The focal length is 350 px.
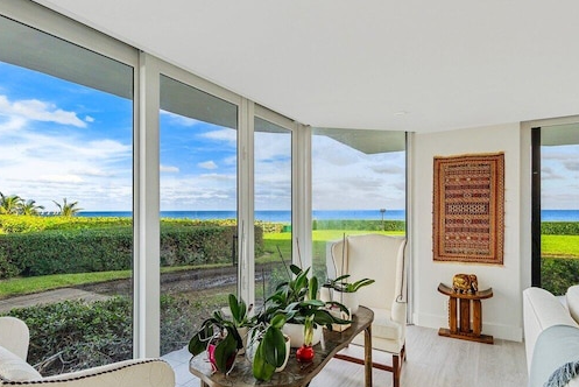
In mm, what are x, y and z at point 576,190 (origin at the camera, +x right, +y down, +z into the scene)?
(2935, -27, 3689)

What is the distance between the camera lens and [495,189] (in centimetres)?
387

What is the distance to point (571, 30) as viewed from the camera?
178 cm

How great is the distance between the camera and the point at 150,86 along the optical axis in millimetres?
2173

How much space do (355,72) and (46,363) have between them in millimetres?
2372

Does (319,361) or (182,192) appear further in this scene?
(182,192)

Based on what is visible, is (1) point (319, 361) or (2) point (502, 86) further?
(2) point (502, 86)

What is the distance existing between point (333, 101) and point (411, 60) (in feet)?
3.09

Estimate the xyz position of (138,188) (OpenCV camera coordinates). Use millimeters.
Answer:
(-922, -31, 2128)

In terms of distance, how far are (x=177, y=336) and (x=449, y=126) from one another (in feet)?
11.2

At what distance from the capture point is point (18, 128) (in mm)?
1583

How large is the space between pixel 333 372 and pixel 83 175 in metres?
2.43

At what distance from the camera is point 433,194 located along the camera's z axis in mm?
4176

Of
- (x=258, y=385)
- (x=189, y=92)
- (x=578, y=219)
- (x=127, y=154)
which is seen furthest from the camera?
(x=578, y=219)

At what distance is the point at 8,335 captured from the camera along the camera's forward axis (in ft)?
3.85

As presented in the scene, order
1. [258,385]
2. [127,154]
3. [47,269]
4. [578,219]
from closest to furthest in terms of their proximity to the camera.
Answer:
[258,385]
[47,269]
[127,154]
[578,219]

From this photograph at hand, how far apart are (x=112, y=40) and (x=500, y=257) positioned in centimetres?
406

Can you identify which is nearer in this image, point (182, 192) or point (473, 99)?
point (182, 192)

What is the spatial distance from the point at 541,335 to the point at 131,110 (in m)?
2.41

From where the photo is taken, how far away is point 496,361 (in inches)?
125

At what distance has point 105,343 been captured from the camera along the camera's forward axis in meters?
1.94

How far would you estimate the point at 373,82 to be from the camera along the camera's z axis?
2.52 metres

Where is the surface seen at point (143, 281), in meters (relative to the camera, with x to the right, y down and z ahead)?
(-0.87, 0.53, 2.08)
